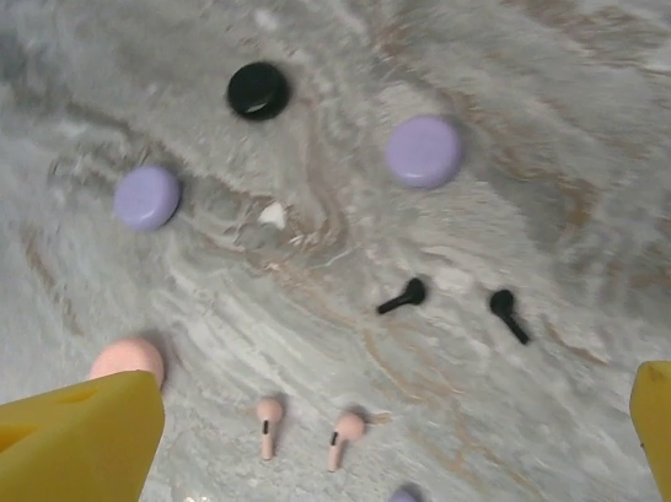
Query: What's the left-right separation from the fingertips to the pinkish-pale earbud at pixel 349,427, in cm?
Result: Left 2.5 cm
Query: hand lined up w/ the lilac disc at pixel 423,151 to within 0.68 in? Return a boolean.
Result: False
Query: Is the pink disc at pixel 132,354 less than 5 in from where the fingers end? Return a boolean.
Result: False
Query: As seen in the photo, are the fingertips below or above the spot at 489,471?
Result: Above
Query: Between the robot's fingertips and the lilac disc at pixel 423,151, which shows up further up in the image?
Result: The lilac disc at pixel 423,151
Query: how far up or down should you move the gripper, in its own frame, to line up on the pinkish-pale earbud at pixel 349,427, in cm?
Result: Down 15.5 cm
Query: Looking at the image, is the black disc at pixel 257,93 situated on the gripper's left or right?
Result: Left
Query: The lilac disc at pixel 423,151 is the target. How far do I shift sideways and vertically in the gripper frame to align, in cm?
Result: Right 1.8 cm and down 2.9 cm
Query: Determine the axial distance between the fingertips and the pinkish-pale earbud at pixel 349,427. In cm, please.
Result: 11.7 cm
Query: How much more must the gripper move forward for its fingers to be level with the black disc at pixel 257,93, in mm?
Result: 285 mm
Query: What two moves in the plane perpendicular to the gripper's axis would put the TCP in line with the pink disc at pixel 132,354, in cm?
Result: Left 16.8 cm and down 14.5 cm
